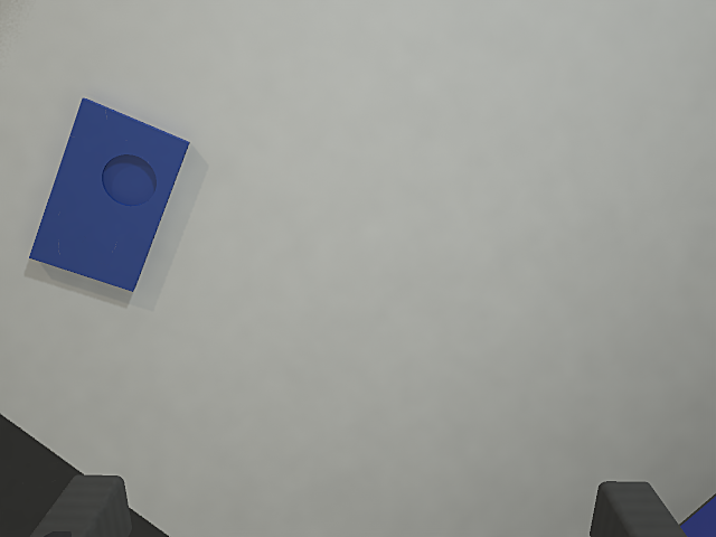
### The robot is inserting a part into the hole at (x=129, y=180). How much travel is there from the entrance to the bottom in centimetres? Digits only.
0.5

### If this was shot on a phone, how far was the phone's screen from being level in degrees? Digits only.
20

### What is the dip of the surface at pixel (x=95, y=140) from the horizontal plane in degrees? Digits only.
0

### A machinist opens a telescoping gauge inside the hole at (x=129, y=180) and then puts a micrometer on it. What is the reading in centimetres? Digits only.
3.6

